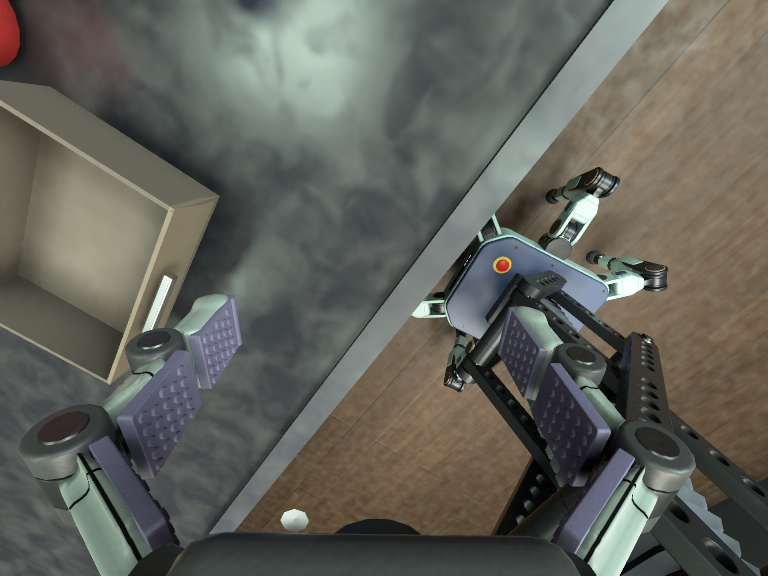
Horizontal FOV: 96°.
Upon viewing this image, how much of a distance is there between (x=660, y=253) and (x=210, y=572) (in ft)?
4.799

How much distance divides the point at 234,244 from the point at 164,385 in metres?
0.226

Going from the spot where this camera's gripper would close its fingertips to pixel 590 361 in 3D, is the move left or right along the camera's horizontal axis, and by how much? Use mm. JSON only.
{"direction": "right", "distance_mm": 68}

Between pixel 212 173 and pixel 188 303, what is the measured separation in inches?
5.05

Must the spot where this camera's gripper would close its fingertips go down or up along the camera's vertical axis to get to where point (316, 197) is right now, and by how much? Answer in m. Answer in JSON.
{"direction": "up", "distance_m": 0.086}

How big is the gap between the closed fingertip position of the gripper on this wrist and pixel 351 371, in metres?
0.200

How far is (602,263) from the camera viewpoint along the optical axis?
109.2 cm

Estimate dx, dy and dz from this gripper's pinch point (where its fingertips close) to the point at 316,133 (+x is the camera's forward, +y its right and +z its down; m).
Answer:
(0.113, -0.045, -0.128)

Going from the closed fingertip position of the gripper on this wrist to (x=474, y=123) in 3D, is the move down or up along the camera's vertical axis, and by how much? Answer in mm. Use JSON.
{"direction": "up", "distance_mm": 128}

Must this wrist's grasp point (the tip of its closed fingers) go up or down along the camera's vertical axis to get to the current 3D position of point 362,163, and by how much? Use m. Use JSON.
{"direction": "up", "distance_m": 0.108}

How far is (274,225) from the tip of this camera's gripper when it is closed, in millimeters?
181

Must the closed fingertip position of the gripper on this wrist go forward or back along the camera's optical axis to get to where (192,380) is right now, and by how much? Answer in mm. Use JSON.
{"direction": "back", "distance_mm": 35}

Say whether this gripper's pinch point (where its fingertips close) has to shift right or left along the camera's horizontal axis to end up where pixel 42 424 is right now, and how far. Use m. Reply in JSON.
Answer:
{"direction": "left", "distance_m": 0.070}

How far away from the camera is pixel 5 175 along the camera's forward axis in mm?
240

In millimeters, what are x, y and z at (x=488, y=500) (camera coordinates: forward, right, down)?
(1716, 522, 1062)

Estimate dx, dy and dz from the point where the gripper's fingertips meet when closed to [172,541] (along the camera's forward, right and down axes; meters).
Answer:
(-0.076, -0.034, 0.032)

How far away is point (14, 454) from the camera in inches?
17.95

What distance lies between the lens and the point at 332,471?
5.777 ft

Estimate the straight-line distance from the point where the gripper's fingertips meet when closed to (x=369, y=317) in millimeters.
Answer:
171

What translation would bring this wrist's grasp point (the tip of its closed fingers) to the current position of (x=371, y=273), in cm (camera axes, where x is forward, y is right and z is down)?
(15.3, -0.6, -2.7)
